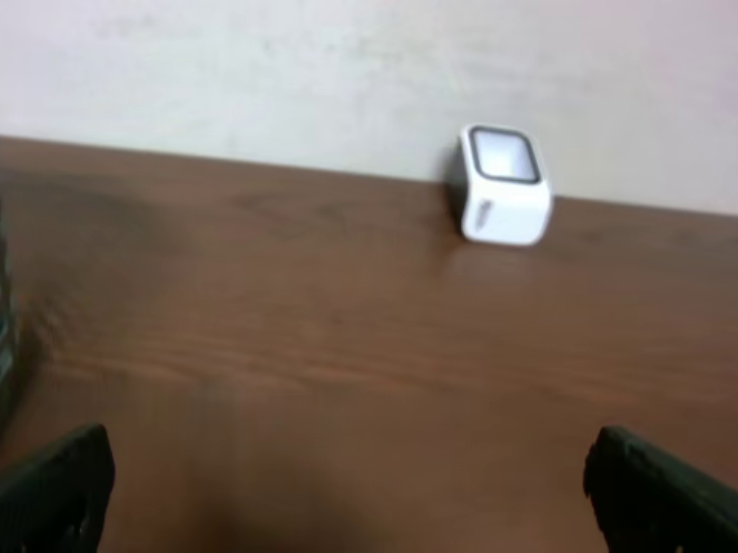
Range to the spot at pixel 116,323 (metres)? 0.354 m.
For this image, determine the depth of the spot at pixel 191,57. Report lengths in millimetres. 530 mm.
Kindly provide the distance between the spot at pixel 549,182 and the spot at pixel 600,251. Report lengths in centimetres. 14.0 cm.
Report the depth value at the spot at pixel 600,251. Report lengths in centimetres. 56.2 cm.
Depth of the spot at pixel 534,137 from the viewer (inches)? 24.5 in.
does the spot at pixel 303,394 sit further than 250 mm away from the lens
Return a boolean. True
